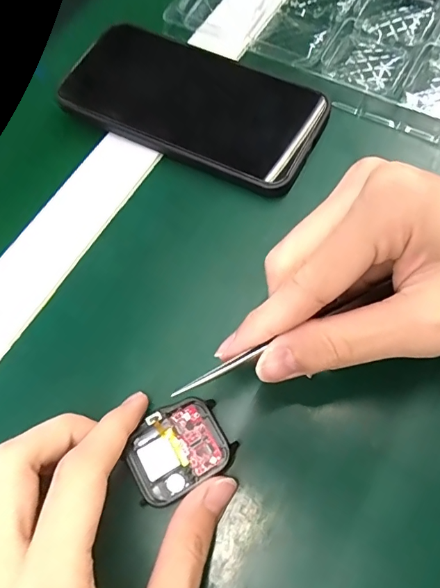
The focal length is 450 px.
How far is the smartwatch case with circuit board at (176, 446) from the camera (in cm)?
20.3
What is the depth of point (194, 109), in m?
0.27
